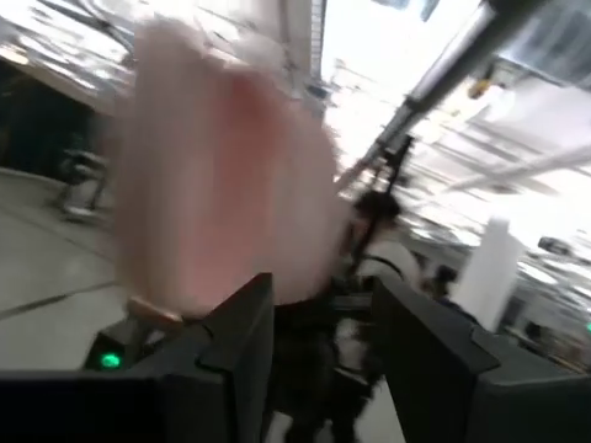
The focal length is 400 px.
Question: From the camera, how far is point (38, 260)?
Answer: 401 centimetres

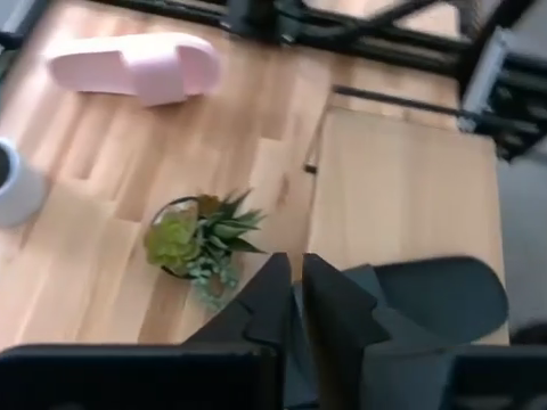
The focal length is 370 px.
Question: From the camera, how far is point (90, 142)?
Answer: 55 centimetres

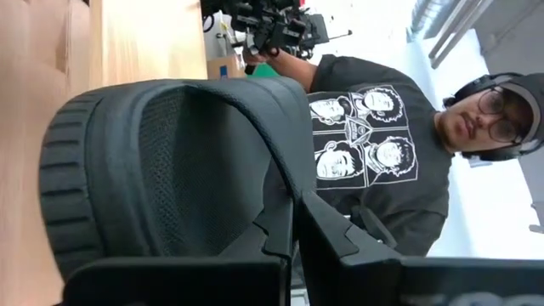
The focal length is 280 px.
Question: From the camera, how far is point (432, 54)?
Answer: 326 centimetres

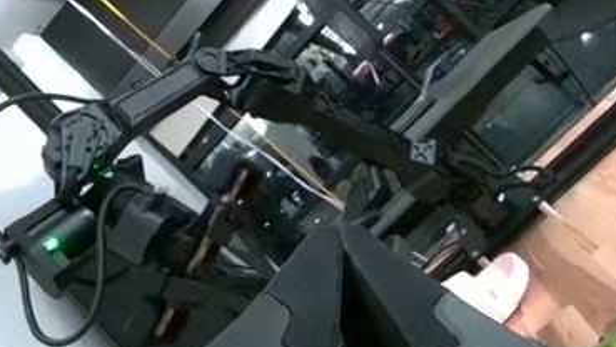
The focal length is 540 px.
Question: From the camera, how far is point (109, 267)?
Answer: 44 centimetres

